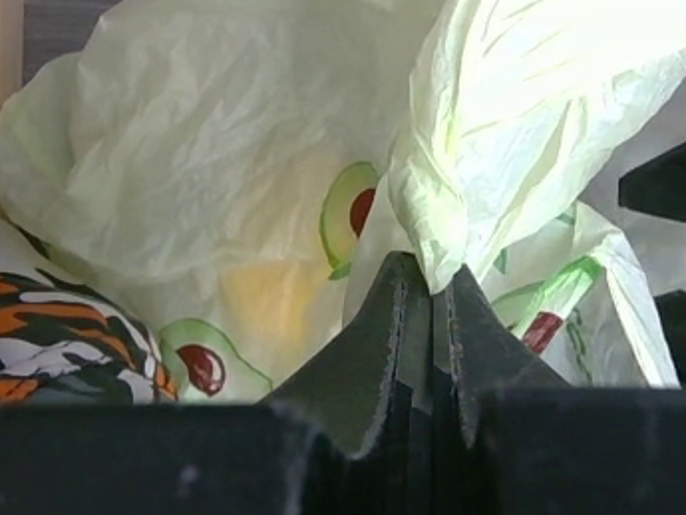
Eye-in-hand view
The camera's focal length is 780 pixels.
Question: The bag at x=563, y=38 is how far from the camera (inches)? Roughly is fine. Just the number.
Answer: 6

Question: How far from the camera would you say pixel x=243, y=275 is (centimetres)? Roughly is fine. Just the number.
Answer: 25

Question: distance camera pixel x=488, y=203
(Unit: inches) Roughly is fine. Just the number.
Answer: 6

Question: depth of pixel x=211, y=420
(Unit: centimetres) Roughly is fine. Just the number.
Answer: 4

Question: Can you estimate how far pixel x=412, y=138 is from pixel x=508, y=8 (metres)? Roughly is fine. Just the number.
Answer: 0.03

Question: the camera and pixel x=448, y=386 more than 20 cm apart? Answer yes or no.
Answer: no

